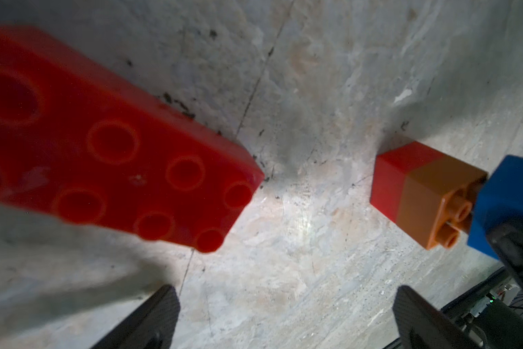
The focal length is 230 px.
(1) how far sideways is the red brick at pixel 391,180 from the tool tip
Solution: 5.6 cm to the right
(2) how far sideways is the orange brick at pixel 429,201 from the tool tip
Solution: 6.6 cm to the right
(3) Which way is the blue brick at pixel 521,197 from the fingertips, left or right, and how far?
Solution: 9.6 cm to the right
(4) 3.5 cm forward along the gripper axis — would that still leave it short of the blue brick at pixel 521,197?
Solution: no
(5) Would the hand remain short of the red brick at pixel 391,180 following a 6 cm forward move along its axis?
Solution: no
